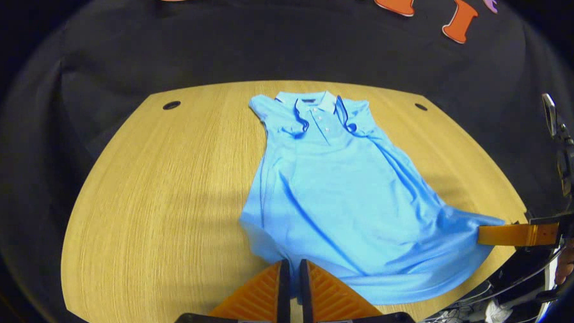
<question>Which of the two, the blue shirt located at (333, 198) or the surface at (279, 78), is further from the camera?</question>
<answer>The surface at (279, 78)</answer>
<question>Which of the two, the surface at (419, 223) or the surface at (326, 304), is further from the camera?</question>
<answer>The surface at (419, 223)</answer>
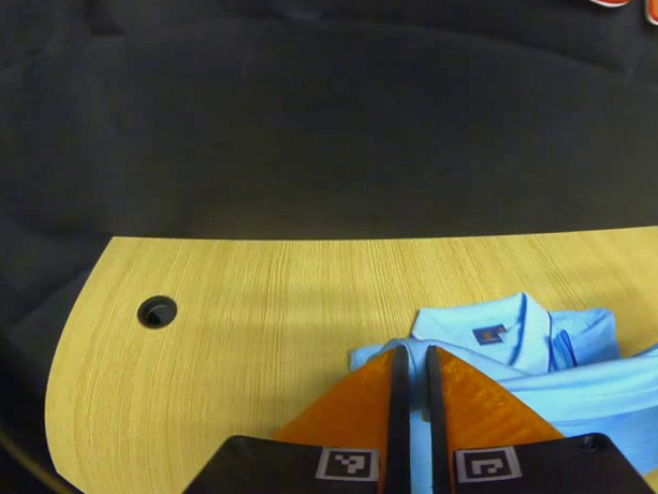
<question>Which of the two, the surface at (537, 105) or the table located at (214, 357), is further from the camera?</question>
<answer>The table located at (214, 357)</answer>
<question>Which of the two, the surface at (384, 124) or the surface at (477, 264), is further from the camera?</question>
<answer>The surface at (477, 264)</answer>
